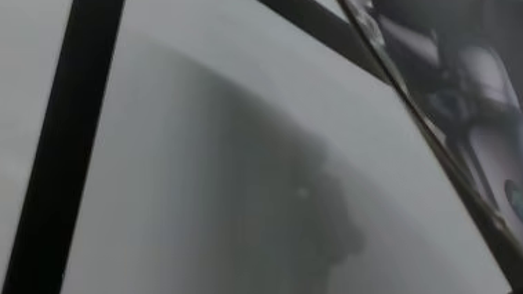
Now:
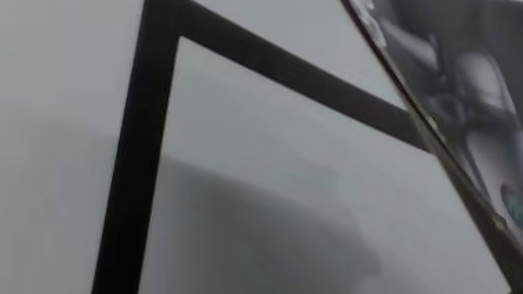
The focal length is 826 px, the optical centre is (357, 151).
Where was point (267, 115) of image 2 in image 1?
[238, 30]
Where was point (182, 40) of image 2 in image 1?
out of view
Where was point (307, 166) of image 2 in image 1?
[279, 94]
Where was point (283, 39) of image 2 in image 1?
out of view
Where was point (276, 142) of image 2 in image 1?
[247, 62]
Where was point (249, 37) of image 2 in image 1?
out of view
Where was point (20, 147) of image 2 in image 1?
out of view
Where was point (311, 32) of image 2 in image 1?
out of view
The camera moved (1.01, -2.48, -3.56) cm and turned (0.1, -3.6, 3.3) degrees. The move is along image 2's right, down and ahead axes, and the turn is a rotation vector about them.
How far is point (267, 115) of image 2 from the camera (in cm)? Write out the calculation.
In image 1: (238, 30)
Lens distortion: small
With the camera's turn undone = (238, 30) rotated by (-0.1, 3.6, -3.3) degrees = (284, 38)
Disparity in y = 38 − 115 = -77 px
Pixels from centre = 38 − 151 = -113 px
Depth = (focal length × move down − pixels from centre × move ahead) / disparity = (826 × (-2.48) − (-113) × (-3.56)) / (-77) = (-2048.48 − 402.28) / (-77) = -2450.76 / (-77) = 31.8 cm
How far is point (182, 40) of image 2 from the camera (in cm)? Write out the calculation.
In image 1: out of view, so can't triangulate
Depth ≈ 29.8 cm
